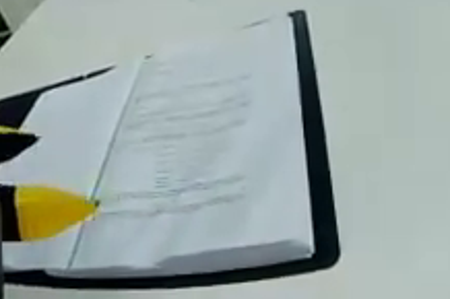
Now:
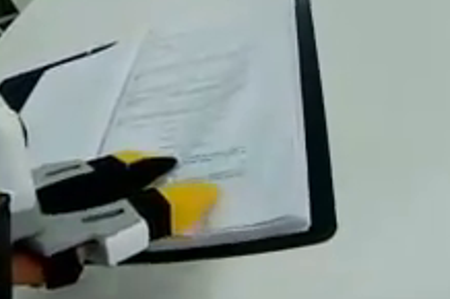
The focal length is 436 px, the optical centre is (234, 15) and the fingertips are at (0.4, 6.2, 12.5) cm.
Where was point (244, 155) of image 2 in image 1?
[245, 182]
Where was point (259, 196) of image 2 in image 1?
[260, 222]
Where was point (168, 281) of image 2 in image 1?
out of view
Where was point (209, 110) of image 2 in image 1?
[209, 135]
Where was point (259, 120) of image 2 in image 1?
[260, 147]
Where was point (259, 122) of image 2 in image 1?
[259, 149]
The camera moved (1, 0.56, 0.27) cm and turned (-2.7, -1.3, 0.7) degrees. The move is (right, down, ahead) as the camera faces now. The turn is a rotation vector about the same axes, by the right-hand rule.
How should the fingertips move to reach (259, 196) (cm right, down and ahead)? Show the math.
Match in image 1: (260, 222)
Lens distortion: too large to triangulate
Depth ≈ 26.0 cm
Right of the camera ≈ 1.6 cm
Down from the camera ≈ 11.6 cm
From the fingertips = (right, down, depth) − fingertips = (1.6, 11.6, 26.0) − (0.4, 6.2, 12.5) = (1.2, 5.4, 13.5) cm
Between the fingers? no
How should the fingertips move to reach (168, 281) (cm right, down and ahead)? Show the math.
Match in image 1: out of view, so can't triangulate
Depth ≈ 23.9 cm
Right of the camera ≈ -4.2 cm
Down from the camera ≈ 17.0 cm
From the fingertips = (right, down, depth) − fingertips = (-4.2, 17.0, 23.9) − (0.4, 6.2, 12.5) = (-4.6, 10.8, 11.4) cm
Between the fingers? no
